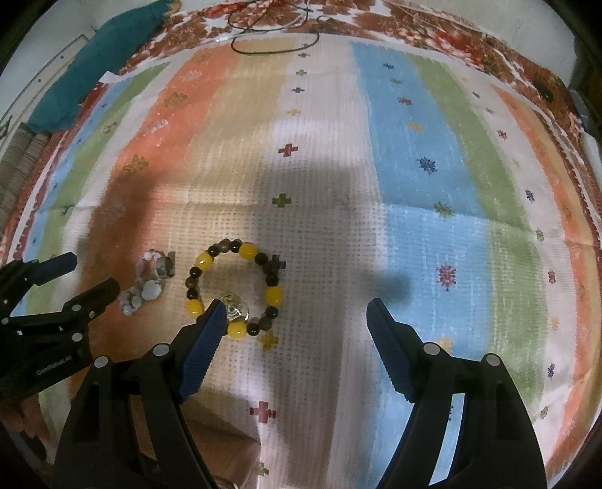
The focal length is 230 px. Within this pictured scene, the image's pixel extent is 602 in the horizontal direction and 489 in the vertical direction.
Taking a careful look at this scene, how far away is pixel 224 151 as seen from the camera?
0.709ft

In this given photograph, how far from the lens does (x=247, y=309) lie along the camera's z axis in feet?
0.537

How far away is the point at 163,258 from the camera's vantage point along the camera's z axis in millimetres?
173

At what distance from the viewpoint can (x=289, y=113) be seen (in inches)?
9.11

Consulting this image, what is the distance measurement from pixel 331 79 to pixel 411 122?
12.6cm

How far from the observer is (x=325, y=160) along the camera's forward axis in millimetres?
205

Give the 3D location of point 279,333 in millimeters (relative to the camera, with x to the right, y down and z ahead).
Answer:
(-15, 62, 157)

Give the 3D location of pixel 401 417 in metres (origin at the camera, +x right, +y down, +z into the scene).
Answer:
(0.076, 0.128, 0.125)

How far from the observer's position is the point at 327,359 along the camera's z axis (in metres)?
0.148

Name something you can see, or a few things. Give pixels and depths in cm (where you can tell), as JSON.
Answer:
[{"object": "pale pastel bead bracelet", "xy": [145, 285]}, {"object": "striped cloth", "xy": [413, 168], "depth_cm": 20.0}, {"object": "cardboard box", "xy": [225, 432], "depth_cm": 13.0}, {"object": "teal fabric", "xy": [109, 60]}, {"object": "grey metal ring", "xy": [166, 264]}, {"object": "black cord", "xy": [274, 38]}]

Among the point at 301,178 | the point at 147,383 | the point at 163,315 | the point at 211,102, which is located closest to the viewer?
the point at 147,383

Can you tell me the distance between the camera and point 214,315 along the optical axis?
0.328 ft

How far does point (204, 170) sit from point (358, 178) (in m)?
0.149

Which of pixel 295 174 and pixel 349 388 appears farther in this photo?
pixel 295 174

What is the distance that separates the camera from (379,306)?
4.24 inches

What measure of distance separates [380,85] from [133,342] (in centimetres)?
42.0

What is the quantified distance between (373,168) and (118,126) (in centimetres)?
39.8

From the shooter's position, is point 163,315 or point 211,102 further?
point 211,102
